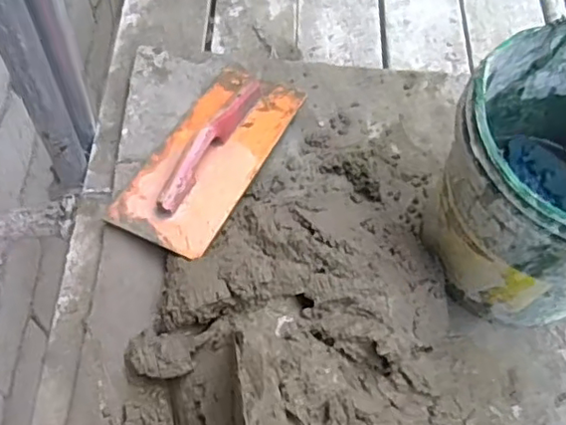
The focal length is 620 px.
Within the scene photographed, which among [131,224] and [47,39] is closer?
[47,39]

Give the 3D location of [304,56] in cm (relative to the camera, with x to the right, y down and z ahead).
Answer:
(3.8, -27.6, 110.4)

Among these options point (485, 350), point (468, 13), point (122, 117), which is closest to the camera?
point (485, 350)

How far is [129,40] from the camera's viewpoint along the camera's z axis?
108.3 cm

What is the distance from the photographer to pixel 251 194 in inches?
36.17

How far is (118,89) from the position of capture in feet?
3.29

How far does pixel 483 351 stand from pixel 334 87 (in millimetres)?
483

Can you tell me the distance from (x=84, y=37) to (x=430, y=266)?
4.991 feet

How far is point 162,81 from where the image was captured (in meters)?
1.00

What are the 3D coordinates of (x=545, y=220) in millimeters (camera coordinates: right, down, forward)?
(254, 8, 615)

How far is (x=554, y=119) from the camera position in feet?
2.80

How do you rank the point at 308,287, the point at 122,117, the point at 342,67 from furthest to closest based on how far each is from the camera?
the point at 342,67
the point at 122,117
the point at 308,287

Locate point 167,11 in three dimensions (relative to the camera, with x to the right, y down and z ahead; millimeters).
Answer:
(-207, -360, 1107)

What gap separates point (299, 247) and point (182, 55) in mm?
452

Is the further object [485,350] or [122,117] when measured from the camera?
[122,117]

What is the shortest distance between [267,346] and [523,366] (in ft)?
1.20

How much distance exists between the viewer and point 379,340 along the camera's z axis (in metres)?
0.70

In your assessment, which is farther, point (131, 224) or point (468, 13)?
point (468, 13)

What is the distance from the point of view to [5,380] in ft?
4.72

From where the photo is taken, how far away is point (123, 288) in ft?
2.73

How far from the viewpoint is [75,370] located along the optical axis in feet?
2.57

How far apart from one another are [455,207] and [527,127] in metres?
0.20

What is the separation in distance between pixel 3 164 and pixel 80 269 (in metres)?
0.60
